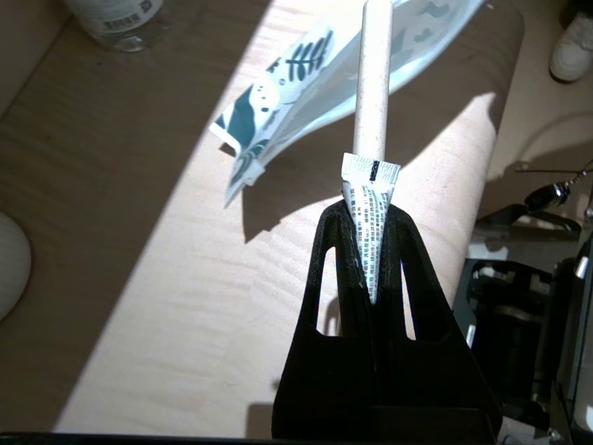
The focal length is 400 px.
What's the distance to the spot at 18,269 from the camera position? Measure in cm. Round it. 27 centimeters.
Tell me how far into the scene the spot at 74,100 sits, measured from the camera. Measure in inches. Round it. 13 inches, roughly.
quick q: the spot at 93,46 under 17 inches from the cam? Yes.
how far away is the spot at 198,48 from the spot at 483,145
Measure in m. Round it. Best guess: 0.24 meters.
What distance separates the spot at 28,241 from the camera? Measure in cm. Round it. 29 centimeters from the camera.
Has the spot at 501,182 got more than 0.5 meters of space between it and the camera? Yes.
